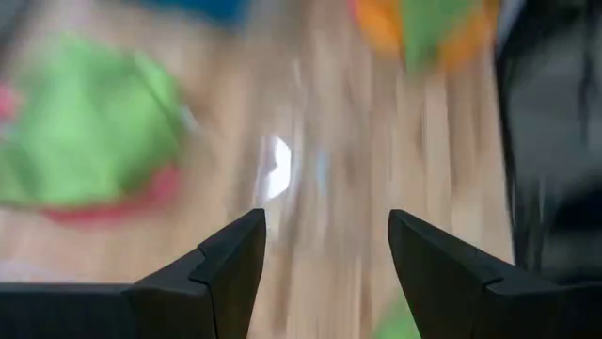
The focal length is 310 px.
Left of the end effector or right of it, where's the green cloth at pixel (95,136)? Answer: left
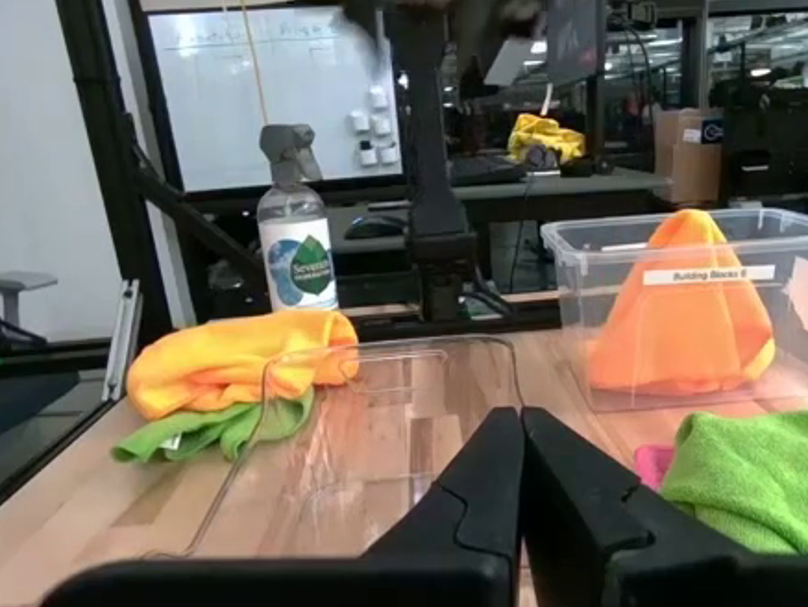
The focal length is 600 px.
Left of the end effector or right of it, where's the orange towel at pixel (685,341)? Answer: right
